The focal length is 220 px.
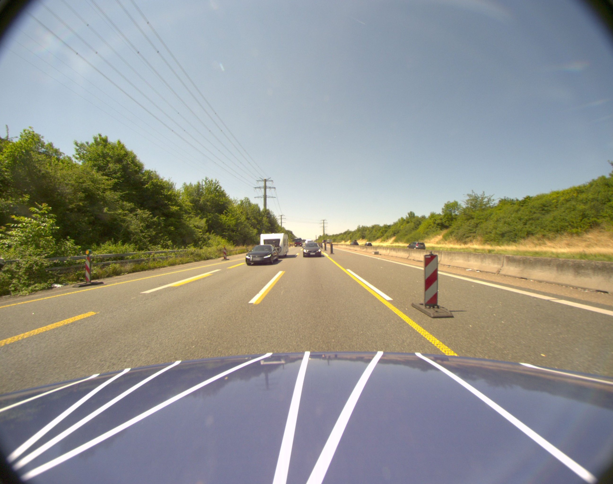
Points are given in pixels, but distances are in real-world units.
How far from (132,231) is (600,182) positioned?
49.6 metres

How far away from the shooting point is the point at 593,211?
2426cm

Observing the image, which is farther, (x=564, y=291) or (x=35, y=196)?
(x=35, y=196)

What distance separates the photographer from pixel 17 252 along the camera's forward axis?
9.17 metres

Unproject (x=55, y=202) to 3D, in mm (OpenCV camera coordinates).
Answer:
(-14587, -2420, 12449)

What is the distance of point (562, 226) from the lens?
84.6 feet

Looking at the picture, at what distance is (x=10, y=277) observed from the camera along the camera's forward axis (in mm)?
7865

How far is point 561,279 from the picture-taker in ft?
21.4

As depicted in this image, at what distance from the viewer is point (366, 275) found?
1014cm

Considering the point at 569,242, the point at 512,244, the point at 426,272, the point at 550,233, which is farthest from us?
the point at 512,244

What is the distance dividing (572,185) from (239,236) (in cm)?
4994

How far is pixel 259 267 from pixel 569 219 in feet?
114

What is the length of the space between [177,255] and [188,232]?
291 inches

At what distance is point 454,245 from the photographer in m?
36.9

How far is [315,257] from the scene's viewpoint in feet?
70.3

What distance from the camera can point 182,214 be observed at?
2663 centimetres

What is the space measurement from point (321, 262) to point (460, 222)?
4129cm

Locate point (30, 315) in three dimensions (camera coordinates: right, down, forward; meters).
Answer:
(-7.16, 1.83, 5.55)

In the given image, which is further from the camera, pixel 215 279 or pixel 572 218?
pixel 572 218

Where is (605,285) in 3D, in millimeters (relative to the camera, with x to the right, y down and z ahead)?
(7758, 1073, 5611)

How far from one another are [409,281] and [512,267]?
3862 mm

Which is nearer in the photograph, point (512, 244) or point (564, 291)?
point (564, 291)

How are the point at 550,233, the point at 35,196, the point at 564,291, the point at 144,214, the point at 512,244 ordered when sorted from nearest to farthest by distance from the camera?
the point at 564,291, the point at 35,196, the point at 144,214, the point at 550,233, the point at 512,244
